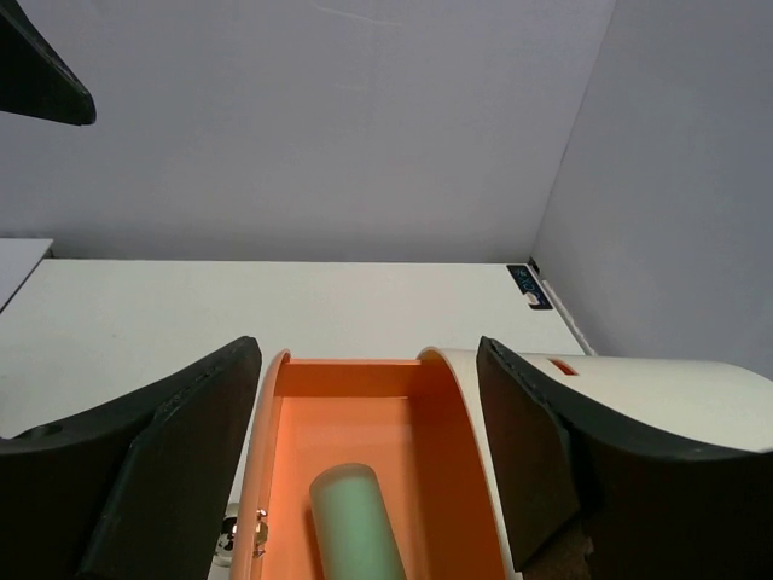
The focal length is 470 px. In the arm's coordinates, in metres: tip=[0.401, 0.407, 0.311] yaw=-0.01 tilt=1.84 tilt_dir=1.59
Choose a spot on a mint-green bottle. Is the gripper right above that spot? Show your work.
Mint-green bottle: pixel (355, 527)
Where the gripper would land: (340, 523)
Error right in the image ≈ 0.006 m
Error up in the image ≈ -0.001 m
Image right, in the arm's axes = (cos(yaw), sin(yaw)) = (cos(-0.01), sin(-0.01)) = (1.000, -0.010)
Image up, in the arm's axes = (-sin(yaw), cos(yaw)) = (0.010, 1.000)
Move = error right × image right + error up × image up = 0.006 × (1.000, -0.010) + (-0.001) × (0.010, 1.000) = (0.006, -0.001) m
Target = tip + move = (0.401, 0.407) + (0.006, -0.001) = (0.407, 0.406) m
Length of the move = √(0.006² + (-0.001)²) = 0.006 m
Lined up (within 0.02 m)? 0.006 < 0.02, so yes
